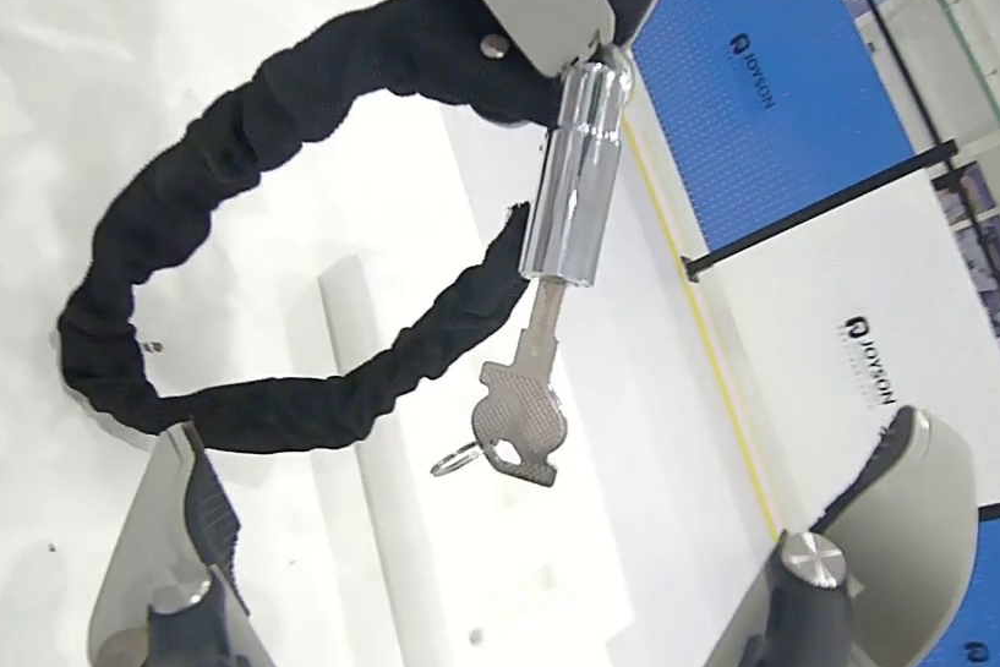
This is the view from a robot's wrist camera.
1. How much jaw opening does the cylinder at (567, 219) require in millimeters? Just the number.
18
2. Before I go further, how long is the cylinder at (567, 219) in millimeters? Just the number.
55
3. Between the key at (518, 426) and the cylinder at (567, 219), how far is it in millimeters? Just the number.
54
